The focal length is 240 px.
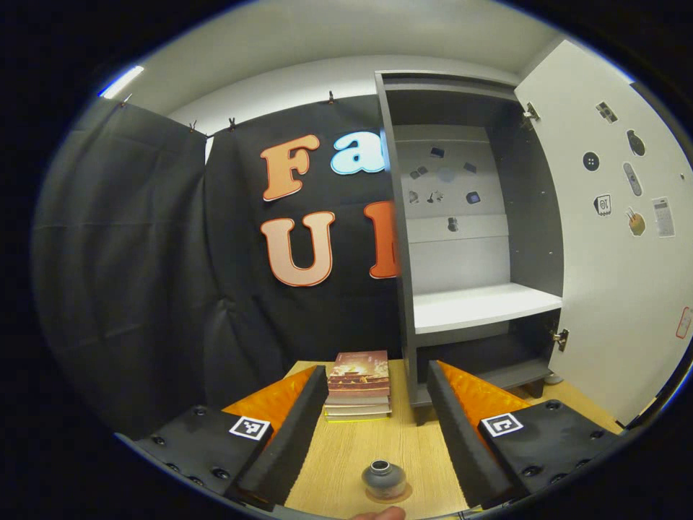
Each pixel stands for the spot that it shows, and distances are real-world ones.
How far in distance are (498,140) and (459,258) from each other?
0.478 metres

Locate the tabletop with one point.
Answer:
(375, 448)

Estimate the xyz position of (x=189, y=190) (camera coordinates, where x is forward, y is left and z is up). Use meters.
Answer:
(0.867, 0.759, 0.373)

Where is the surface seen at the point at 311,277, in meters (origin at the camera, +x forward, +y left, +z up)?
(0.936, 0.144, -0.082)

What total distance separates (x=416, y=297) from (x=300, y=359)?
0.670 m

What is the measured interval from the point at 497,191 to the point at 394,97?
47.3 centimetres

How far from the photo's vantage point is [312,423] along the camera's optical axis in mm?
95

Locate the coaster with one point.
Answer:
(403,496)

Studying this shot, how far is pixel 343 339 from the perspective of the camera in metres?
0.925

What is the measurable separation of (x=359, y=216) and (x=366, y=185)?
154 millimetres

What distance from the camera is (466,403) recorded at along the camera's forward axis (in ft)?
0.263

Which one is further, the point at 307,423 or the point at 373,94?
the point at 373,94

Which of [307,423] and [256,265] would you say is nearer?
[307,423]

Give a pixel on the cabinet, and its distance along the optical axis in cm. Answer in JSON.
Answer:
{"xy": [468, 238], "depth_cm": 64.8}

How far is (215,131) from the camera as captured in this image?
0.981 m

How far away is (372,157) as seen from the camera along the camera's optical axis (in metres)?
0.885

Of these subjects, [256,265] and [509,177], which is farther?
[256,265]

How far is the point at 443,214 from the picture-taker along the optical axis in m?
0.667

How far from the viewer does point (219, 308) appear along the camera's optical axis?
93.4 cm

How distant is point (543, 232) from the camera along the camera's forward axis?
416mm
